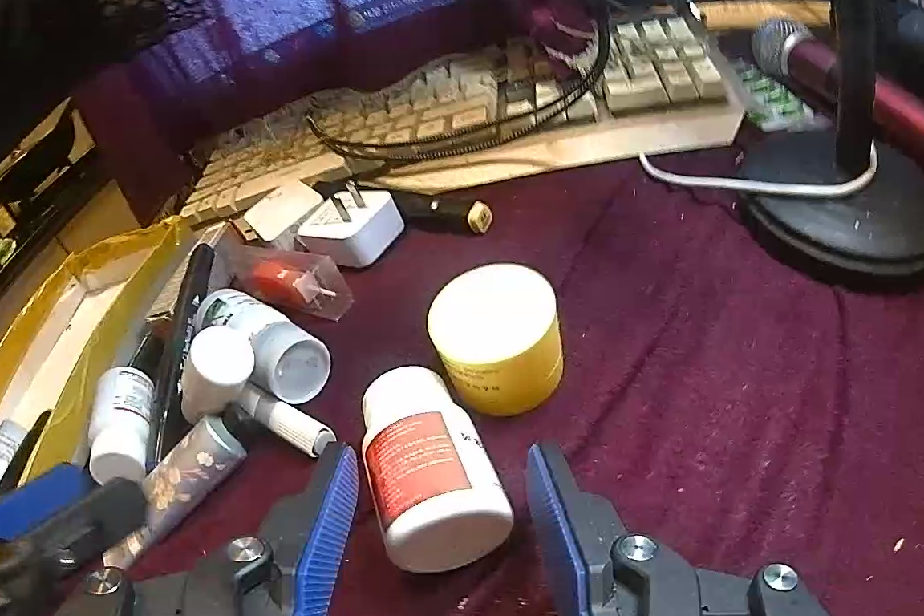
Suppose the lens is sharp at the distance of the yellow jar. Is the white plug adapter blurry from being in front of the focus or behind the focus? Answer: behind the focus
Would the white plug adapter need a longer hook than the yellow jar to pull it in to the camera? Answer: yes
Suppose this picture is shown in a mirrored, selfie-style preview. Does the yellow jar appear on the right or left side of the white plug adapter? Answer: left
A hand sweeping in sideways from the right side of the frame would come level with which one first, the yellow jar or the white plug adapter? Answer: the yellow jar
